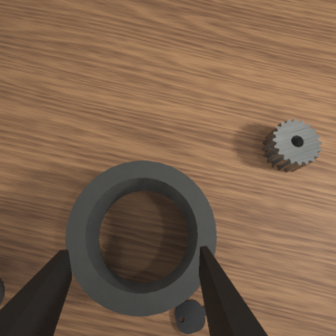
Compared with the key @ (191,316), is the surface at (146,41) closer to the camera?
no
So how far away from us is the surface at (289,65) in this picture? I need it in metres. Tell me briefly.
About 0.281 metres.
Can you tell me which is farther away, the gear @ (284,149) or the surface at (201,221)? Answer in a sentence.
The gear @ (284,149) sits farther back.
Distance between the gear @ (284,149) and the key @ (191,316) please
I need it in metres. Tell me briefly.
Roughly 0.158 metres in a straight line.
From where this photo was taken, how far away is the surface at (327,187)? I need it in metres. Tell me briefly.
Roughly 0.244 metres from the viewpoint.
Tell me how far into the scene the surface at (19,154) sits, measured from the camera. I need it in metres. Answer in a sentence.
The camera is 0.234 metres from the surface at (19,154).
